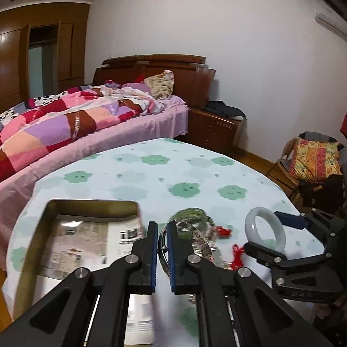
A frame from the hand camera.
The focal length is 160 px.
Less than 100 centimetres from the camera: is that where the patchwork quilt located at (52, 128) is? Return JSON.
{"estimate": true}

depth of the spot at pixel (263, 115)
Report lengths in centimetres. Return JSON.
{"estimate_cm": 154.5}

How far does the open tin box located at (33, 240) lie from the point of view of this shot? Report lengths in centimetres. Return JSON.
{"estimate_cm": 13.6}

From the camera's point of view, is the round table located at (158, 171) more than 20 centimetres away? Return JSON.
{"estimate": true}

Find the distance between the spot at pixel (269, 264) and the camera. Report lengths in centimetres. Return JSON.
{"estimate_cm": 12.3}

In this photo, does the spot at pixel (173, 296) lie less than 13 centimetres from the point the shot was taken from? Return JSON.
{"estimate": false}

